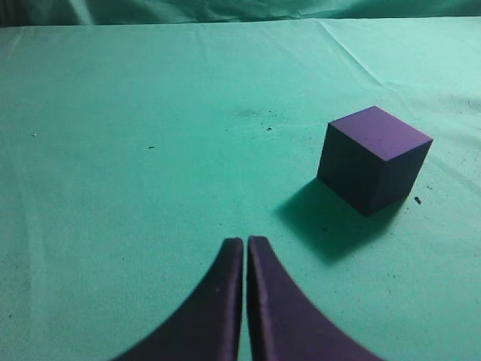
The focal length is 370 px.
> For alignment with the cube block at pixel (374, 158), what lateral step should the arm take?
Right 9.7 cm.
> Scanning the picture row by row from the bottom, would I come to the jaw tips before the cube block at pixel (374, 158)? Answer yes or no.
Yes.
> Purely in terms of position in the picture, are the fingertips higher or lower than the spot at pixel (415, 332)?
Higher.
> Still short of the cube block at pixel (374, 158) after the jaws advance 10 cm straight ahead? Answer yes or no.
Yes.
